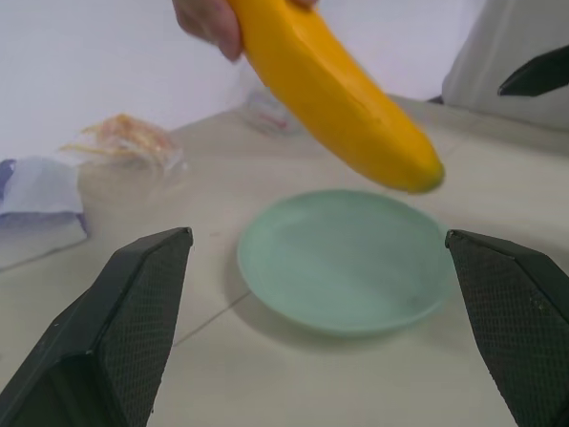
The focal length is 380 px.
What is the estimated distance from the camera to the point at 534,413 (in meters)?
0.067

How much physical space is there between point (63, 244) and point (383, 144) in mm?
387

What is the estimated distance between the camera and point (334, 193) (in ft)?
1.461

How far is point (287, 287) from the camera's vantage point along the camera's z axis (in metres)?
0.332

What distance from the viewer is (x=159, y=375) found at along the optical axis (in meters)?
0.078

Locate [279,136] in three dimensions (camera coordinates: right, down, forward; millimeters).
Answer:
(-8, -132, 641)

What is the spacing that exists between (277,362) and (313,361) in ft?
0.087

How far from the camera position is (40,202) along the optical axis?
41.2 centimetres

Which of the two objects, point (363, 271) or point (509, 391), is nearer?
point (509, 391)

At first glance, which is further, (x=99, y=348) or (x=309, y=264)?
(x=309, y=264)

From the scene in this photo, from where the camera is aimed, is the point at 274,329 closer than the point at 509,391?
No

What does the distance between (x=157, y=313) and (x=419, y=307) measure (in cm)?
26.8

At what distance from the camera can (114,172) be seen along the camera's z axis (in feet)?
1.720

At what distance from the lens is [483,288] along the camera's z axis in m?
0.084

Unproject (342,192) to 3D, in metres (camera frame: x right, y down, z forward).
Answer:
(0.068, -0.025, 0.443)

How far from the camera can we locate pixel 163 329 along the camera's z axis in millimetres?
81

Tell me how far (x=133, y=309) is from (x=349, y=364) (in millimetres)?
233

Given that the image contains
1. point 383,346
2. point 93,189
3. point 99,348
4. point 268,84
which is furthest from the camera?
point 93,189

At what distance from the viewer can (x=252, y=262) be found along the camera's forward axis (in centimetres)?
35.9

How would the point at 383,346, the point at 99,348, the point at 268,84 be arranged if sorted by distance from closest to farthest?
the point at 99,348, the point at 268,84, the point at 383,346

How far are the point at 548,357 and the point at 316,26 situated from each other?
0.499ft

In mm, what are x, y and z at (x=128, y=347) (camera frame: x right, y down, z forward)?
(-27, 23, 65)

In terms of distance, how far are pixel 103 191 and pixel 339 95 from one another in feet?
1.448
